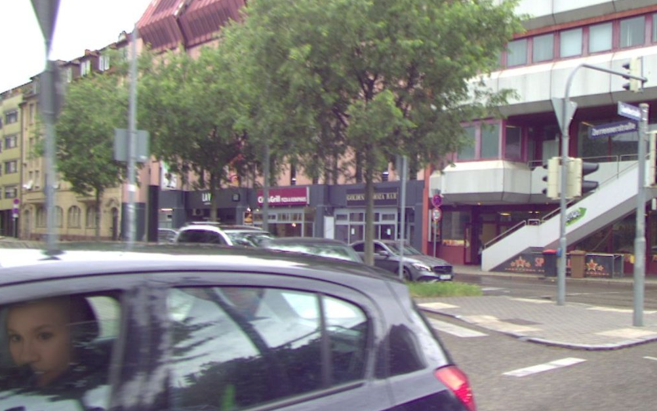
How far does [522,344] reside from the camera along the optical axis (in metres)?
8.89

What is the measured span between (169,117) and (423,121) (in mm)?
8083

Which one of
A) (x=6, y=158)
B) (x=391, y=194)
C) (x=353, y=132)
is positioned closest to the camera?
(x=353, y=132)

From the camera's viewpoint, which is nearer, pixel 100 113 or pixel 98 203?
pixel 100 113

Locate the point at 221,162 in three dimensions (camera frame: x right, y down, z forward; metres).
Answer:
(-3.42, -1.31, 21.31)

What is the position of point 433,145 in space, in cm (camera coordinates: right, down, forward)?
(272, -147, 1679)

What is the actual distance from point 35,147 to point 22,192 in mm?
46332

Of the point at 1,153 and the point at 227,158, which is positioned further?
the point at 1,153

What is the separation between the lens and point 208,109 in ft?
71.4

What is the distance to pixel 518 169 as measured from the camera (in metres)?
28.7

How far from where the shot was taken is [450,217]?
3500 centimetres

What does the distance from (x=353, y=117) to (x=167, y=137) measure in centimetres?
862

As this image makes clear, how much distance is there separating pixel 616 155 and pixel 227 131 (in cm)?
1773

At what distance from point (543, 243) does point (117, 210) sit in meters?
37.4

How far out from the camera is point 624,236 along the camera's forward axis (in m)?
27.8

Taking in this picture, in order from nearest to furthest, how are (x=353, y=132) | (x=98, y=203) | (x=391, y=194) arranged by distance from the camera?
1. (x=353, y=132)
2. (x=391, y=194)
3. (x=98, y=203)

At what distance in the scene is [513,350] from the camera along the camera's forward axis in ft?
27.8

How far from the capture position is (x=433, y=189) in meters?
30.6

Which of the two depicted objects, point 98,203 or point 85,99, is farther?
point 98,203

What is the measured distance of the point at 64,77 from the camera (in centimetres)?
664

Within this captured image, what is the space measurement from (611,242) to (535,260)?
373 centimetres

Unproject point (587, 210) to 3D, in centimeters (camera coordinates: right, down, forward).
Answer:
(1044, 17, 2571)

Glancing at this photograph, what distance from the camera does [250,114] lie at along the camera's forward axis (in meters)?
21.2
